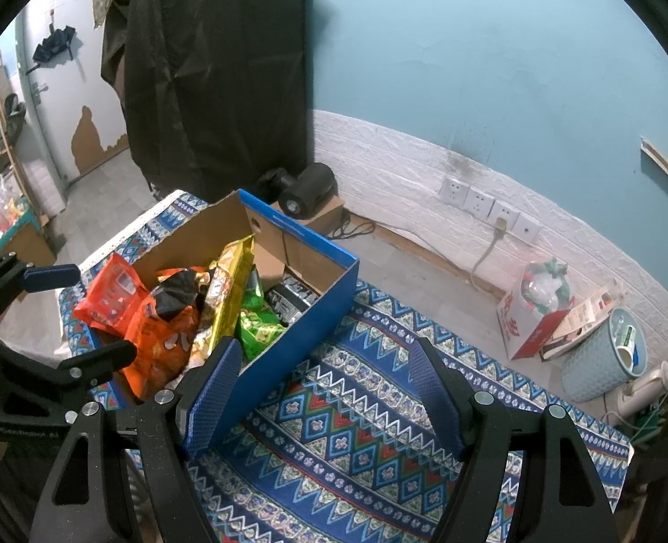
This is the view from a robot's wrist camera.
Prompt: How far off is the spot at pixel x=265, y=305 from whoever took this picture? Use centimeters. Just the number.
Response: 33.4

Prompt: Say the depth of the small carton seen at x=326, y=218. Use centimeters. Just the number.
Response: 99.4

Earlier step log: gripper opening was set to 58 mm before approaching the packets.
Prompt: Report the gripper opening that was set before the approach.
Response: 58 mm

Prompt: Which of the two, the spot at pixel x=481, y=449 or the spot at pixel x=380, y=386, is further from the camera?
Response: spot at pixel x=380, y=386

Prompt: Need the farther of the green bag seen at x=256, y=326 and the spot at pixel x=519, y=158 from the camera.
Response: spot at pixel x=519, y=158

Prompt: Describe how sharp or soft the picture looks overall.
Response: Slightly soft and hazy

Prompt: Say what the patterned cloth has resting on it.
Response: An open blue cardboard box filled with packets is on the patterned cloth.

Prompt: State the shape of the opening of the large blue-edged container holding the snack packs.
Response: Rectangular

